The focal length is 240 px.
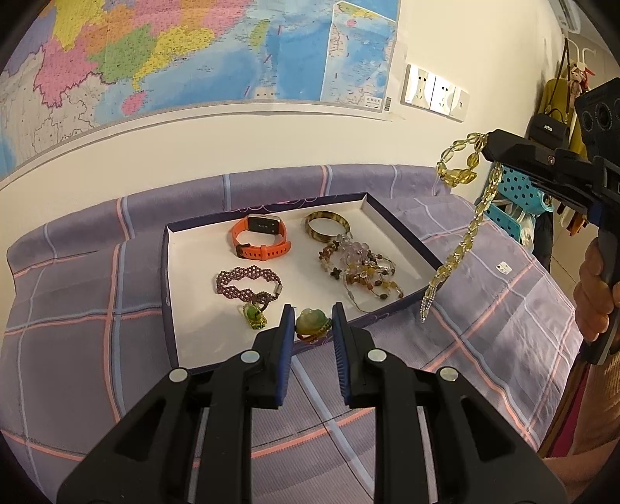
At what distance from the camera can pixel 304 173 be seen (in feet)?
1.245

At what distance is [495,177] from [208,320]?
0.823 feet

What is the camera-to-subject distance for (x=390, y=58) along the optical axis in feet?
1.006

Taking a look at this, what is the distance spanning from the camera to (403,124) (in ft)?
1.371

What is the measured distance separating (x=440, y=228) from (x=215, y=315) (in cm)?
36.7

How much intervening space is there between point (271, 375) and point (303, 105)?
36.1 cm

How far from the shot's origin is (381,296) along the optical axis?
24.8cm

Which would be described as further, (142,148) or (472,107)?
(472,107)

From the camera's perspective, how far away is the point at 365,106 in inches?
14.20

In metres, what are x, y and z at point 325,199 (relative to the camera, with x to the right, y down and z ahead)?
(0.020, -0.073, 0.340)

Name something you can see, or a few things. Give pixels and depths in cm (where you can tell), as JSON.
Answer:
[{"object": "bed", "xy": [504, 310], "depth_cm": 24.6}, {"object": "yellow bead necklace", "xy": [464, 243]}, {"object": "green pendant", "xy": [309, 319], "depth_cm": 12.3}, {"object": "tray", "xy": [395, 233], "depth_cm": 32.4}, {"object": "orange watch", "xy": [260, 240]}]

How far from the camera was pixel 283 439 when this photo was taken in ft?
0.443

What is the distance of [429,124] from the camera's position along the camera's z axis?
0.443 metres

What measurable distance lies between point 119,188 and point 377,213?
0.399 m

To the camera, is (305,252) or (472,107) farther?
(472,107)

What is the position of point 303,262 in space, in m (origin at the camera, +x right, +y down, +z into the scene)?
(-0.009, 0.014, 0.275)

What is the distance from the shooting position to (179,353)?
17.0cm

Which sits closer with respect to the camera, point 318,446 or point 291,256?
point 318,446
